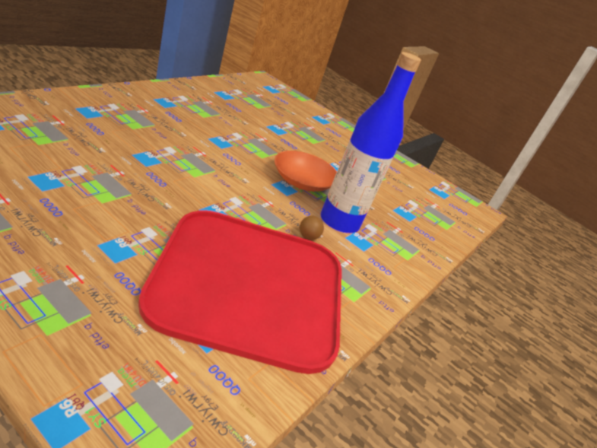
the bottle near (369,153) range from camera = 75.3 centimeters
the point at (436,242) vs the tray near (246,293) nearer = The tray near (246,293)
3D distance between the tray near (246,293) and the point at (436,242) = 42.7 centimeters
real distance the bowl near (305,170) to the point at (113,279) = 47.8 centimeters
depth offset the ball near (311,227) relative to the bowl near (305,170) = -20.6 centimeters
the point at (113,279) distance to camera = 59.5 centimeters
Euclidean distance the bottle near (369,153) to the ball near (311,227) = 14.7 centimeters
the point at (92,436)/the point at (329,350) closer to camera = The point at (92,436)
